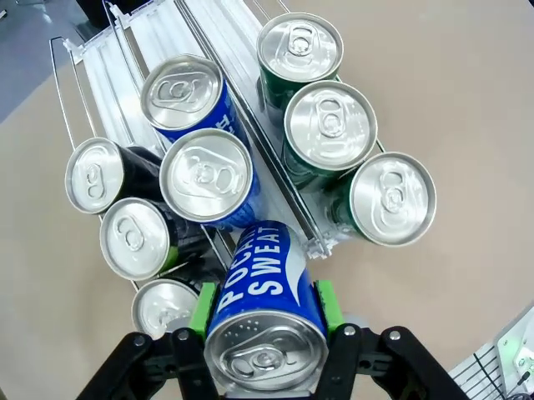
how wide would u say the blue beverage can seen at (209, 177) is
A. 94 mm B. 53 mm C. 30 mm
B

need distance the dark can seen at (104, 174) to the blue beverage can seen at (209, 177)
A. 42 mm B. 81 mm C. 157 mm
B

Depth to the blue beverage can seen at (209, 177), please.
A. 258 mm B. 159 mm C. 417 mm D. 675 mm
B

